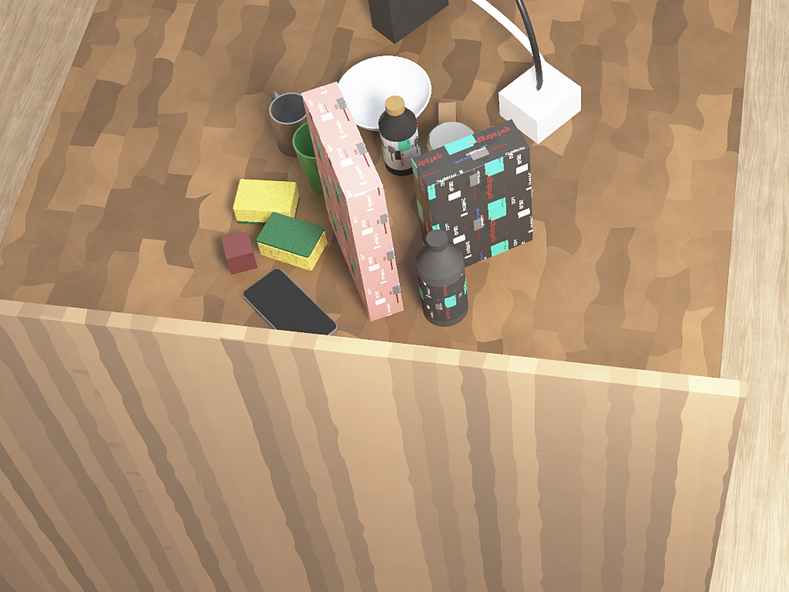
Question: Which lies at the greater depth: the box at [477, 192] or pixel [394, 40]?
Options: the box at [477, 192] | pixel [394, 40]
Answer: pixel [394, 40]

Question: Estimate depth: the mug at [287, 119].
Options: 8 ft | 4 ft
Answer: 8 ft

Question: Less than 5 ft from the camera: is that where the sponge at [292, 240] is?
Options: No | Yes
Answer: No

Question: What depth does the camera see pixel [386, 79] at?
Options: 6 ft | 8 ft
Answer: 8 ft

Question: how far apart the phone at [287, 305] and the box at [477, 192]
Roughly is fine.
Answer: 1 ft.

